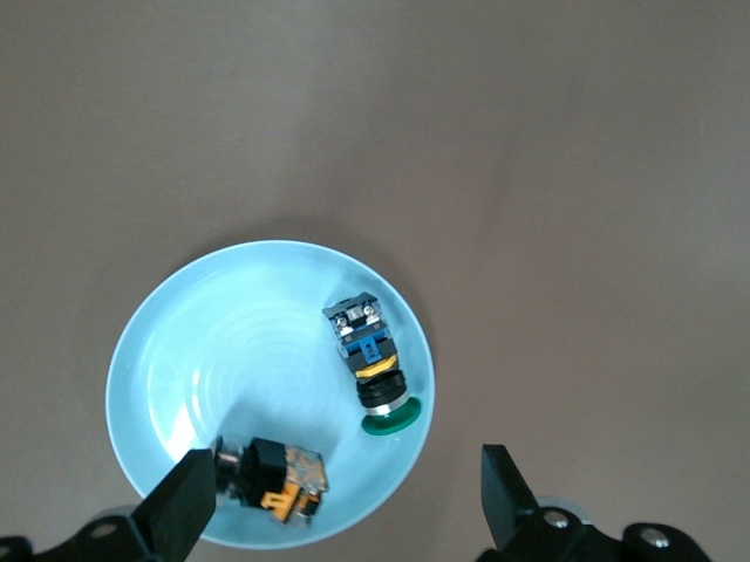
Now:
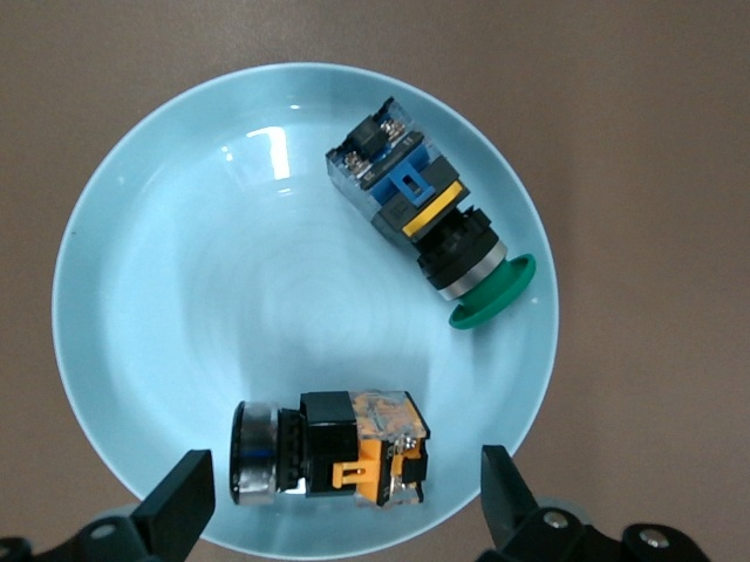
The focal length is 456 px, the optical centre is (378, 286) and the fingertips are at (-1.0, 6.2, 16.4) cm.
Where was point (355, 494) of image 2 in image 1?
[272, 513]
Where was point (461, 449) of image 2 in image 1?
[341, 498]
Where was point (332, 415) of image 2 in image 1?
[273, 460]
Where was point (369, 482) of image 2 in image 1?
[282, 508]
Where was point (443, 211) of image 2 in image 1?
[381, 372]
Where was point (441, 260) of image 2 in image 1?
[370, 394]
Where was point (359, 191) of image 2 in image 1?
[340, 344]
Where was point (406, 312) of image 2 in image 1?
[337, 404]
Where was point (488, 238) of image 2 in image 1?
[401, 389]
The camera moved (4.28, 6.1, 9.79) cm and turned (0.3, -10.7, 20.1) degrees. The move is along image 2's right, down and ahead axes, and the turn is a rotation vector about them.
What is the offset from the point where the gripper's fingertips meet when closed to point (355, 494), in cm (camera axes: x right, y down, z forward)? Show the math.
Match in image 1: (272, 513)
Lens distortion: small
With the camera's turn undone = (272, 513) rotated by (-0.3, 10.7, -20.1) degrees = (441, 522)
Disparity in x = 441 - 355 = 86 px
Pixels from centre = 441 - 378 = 63 px
Depth = (focal length * move right - pixels from centre * move ahead) / disparity = (456 * 4.28 - 63 * 9.79) / 86 = (1951.68 - 616.77) / 86 = 1334.91 / 86 = 15.5 cm
Right of the camera = (x - centre x) * depth / focal length = (355 - 378) * 15.5 / 456 = -0.8 cm
Down from the camera = (y - centre y) * depth / focal length = (494 - 286) * 15.5 / 456 = 7.1 cm
From the fingertips = (right, down, depth) - fingertips = (-0.8, 7.1, 15.5) - (-1.0, 6.2, 16.4) = (0.2, 0.9, -0.9) cm
Between the fingers? yes
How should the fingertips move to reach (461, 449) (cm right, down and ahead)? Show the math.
Match in image 1: (341, 498)
Lens distortion: small
With the camera's turn undone = (341, 498) rotated by (-0.3, 10.7, -20.1) degrees = (502, 489)
Disparity in x = 502 - 461 = 41 px
Pixels from centre = 502 - 378 = 124 px
Depth = (focal length * move right - pixels from centre * move ahead) / disparity = (456 * 4.28 - 124 * 9.79) / 41 = (1951.68 - 1213.96) / 41 = 737.72 / 41 = 18.0 cm
Right of the camera = (x - centre x) * depth / focal length = (461 - 378) * 18.0 / 456 = 3.3 cm
Down from the camera = (y - centre y) * depth / focal length = (449 - 286) * 18.0 / 456 = 6.4 cm
From the fingertips = (right, down, depth) - fingertips = (3.3, 6.4, 18.0) - (-1.0, 6.2, 16.4) = (4.3, 0.2, 1.6) cm
Between the fingers? no
